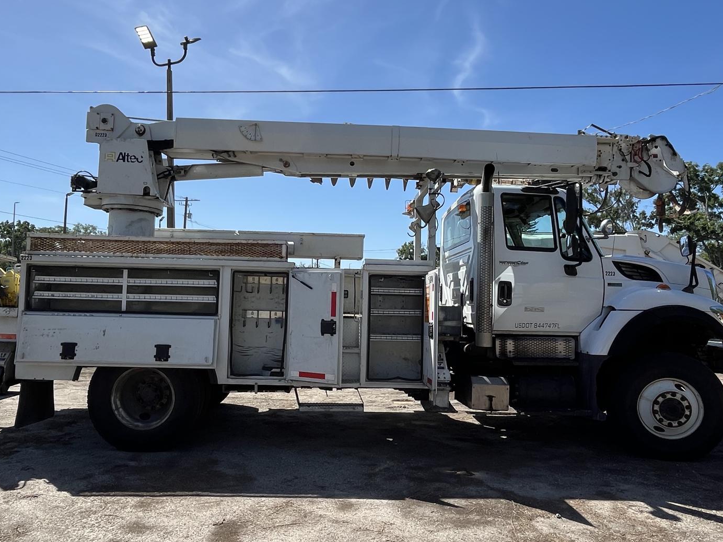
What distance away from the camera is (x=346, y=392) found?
6.51 meters

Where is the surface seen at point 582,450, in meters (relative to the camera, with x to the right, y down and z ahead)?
(2.36, 1.92, 6.07)

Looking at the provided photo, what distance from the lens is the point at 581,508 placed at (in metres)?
4.39

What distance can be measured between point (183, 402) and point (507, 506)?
10.3ft

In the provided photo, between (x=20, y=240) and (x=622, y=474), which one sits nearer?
(x=622, y=474)

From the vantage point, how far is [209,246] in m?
5.50

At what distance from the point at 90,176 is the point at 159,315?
2.30m

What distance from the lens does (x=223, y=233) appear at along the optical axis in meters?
6.31

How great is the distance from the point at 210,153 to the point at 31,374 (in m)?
3.06

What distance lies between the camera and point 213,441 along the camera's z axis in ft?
19.6

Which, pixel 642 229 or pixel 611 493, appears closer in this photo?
pixel 611 493

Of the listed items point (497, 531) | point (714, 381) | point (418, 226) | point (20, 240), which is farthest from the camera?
point (20, 240)

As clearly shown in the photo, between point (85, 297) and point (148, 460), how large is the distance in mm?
1700

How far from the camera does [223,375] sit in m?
5.43

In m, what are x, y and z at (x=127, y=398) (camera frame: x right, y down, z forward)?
(-2.35, 1.27, 5.49)

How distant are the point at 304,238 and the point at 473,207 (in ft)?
6.13

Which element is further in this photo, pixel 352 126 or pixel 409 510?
pixel 352 126

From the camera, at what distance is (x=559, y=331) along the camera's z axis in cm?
586

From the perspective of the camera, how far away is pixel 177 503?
13.8ft

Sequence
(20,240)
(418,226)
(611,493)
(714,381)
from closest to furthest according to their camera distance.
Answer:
(611,493), (714,381), (418,226), (20,240)

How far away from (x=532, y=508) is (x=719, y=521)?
1.34m

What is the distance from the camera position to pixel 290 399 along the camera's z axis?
26.7ft

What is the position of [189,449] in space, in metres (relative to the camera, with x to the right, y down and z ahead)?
(-1.76, 1.83, 5.64)
